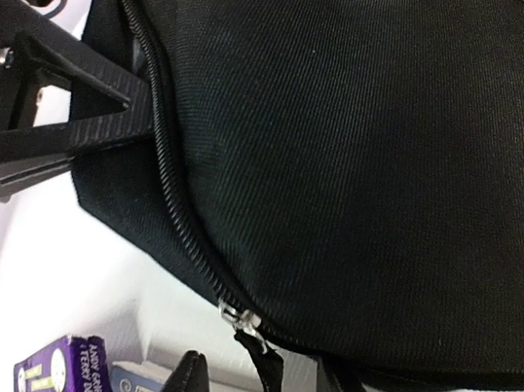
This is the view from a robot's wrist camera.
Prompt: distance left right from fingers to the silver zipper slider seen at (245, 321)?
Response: Should be 0.010 metres left.

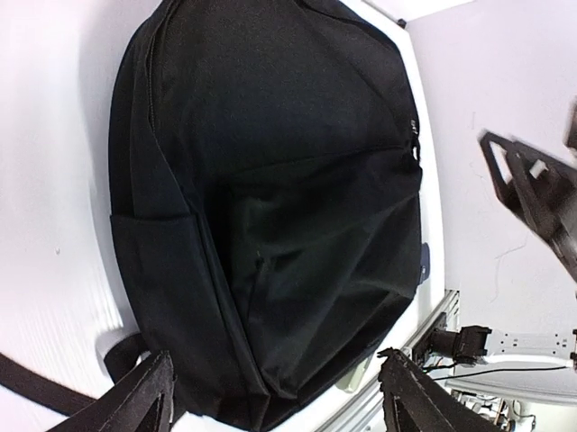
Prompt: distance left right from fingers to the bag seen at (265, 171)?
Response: Should be 0.012 metres left.

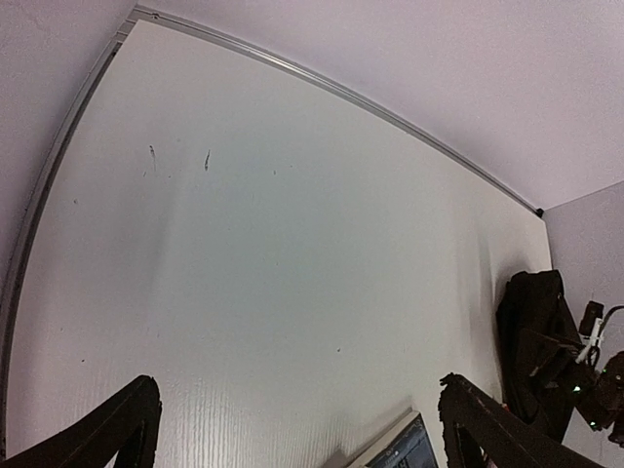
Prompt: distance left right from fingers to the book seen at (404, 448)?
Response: Should be 0.127 metres right.

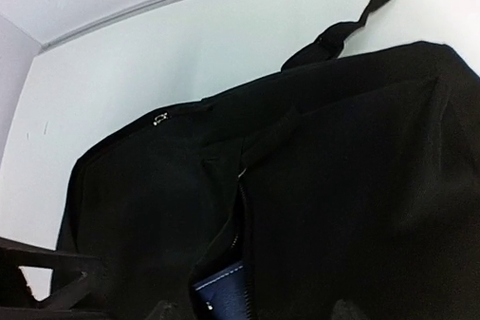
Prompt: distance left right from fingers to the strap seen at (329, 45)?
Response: Should be 0.069 metres right.

